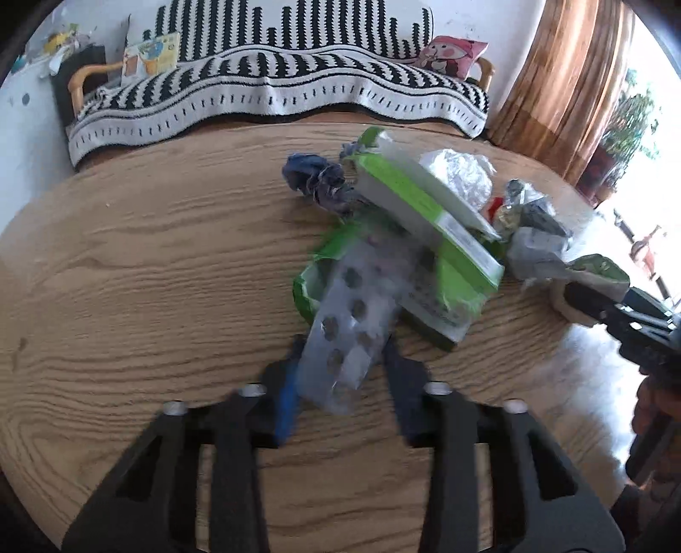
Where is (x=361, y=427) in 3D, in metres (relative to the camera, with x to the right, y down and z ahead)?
(0.009, 0.073, 0.110)

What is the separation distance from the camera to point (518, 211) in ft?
0.571

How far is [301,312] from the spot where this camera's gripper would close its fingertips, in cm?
2.6

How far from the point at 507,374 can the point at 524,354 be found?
0.082ft

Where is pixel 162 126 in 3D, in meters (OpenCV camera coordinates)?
(-0.546, -0.454, 0.561)

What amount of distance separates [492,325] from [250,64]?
0.881 m

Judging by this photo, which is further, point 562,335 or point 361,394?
point 562,335

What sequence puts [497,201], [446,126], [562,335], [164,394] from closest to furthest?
[164,394]
[562,335]
[497,201]
[446,126]

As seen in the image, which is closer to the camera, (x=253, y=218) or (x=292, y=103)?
(x=253, y=218)

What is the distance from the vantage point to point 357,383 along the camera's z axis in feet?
0.351

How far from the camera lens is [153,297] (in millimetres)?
134

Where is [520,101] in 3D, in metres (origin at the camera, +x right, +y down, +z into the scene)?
(1.429, -1.392, 1.377)

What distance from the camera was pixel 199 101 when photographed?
0.560 metres

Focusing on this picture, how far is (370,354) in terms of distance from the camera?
111 millimetres

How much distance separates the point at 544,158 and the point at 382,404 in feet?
7.481

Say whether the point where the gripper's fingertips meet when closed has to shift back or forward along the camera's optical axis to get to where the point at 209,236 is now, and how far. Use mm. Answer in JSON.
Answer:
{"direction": "forward", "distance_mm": 39}

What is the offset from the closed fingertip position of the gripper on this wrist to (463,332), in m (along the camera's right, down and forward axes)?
(0.068, -0.003, 0.002)

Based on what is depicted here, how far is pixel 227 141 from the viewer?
0.858 ft

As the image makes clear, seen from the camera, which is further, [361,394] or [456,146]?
[456,146]

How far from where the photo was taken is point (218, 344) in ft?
0.410

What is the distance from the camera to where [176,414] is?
0.062m

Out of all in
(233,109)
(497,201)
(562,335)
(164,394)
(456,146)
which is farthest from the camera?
(233,109)

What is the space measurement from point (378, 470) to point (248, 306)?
0.364 ft

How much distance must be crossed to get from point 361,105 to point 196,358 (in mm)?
867

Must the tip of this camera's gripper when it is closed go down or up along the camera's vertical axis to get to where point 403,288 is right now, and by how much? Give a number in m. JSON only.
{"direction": "up", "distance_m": 0.029}

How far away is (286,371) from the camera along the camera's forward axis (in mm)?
91

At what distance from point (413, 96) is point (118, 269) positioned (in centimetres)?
95.4
